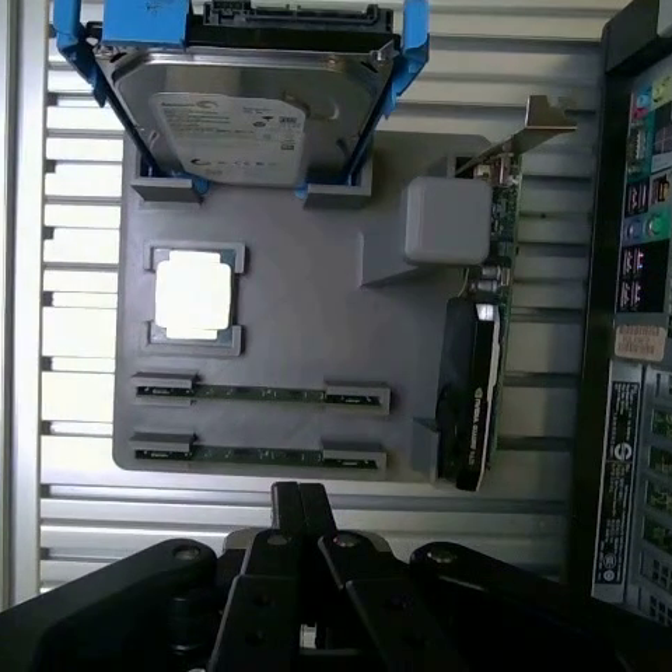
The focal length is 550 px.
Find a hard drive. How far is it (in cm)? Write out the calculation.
Location: (238, 91)
Edges: (94, 93), (401, 93)
Span in the image = 401 - 94 = 307 px
Real span ≈ 11.2 cm
Depth = focal length * real span / span in the image = 550 * 11.2 / 307 = 20.1 cm
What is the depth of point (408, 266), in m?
0.215
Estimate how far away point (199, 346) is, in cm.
31.7
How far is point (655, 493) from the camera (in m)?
0.296
